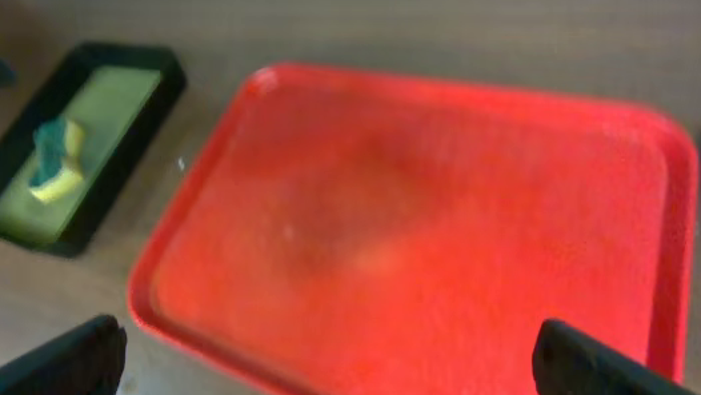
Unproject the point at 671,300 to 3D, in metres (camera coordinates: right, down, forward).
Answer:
(0.210, 0.067, 0.296)

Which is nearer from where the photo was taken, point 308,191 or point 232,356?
point 232,356

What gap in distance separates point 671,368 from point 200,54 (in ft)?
1.823

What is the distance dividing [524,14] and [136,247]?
0.464 meters

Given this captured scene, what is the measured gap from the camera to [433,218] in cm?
36.7

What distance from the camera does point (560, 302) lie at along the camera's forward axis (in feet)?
1.036

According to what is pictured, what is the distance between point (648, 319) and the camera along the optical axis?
29.9cm

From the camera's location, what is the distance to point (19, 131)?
0.506m

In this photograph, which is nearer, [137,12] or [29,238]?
[29,238]

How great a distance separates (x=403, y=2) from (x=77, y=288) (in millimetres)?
470

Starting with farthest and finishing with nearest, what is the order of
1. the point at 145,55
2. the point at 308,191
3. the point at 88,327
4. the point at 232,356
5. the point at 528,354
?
the point at 145,55 → the point at 308,191 → the point at 232,356 → the point at 528,354 → the point at 88,327

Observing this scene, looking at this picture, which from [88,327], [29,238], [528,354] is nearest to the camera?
[88,327]

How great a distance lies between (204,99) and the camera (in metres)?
0.503

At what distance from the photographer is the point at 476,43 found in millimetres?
447

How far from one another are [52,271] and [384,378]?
0.359 meters

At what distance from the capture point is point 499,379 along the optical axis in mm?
301

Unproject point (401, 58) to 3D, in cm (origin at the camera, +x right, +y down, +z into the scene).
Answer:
(5.4, -14.9, 46.1)

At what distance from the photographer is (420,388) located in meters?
0.310

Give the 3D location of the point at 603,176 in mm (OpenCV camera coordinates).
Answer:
(199, -17, 351)

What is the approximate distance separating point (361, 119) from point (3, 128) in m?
0.522

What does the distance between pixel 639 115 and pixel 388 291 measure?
0.245 metres

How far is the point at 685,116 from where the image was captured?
36.1cm
